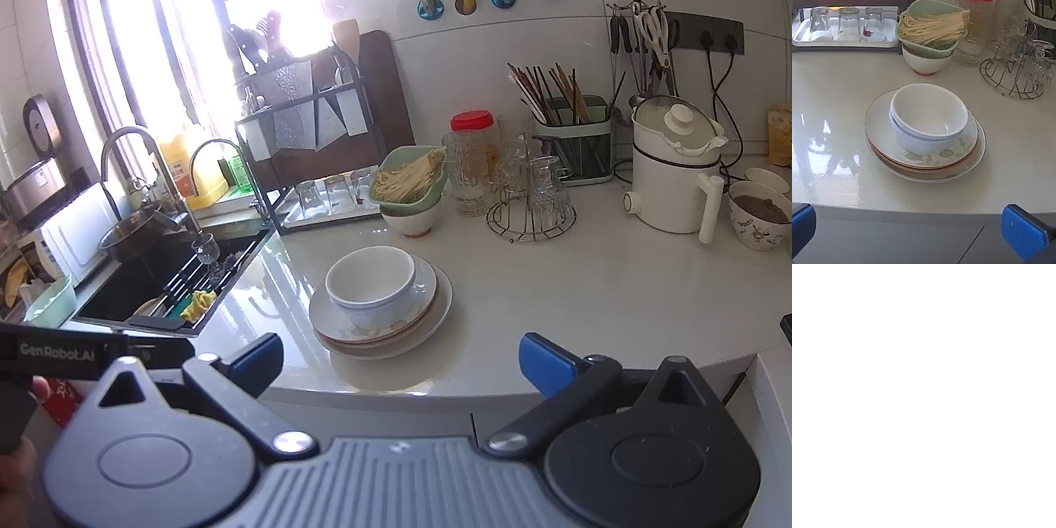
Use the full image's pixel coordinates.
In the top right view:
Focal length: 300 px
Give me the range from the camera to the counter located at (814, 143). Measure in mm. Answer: Approximately 492 mm.
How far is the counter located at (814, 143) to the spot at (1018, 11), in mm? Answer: Approximately 604 mm.
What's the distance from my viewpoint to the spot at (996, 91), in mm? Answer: Approximately 671 mm.
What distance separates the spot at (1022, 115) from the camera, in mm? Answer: Approximately 624 mm.
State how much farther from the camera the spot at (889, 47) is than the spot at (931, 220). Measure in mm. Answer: Approximately 278 mm.
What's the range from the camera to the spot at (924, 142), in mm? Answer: Approximately 435 mm.
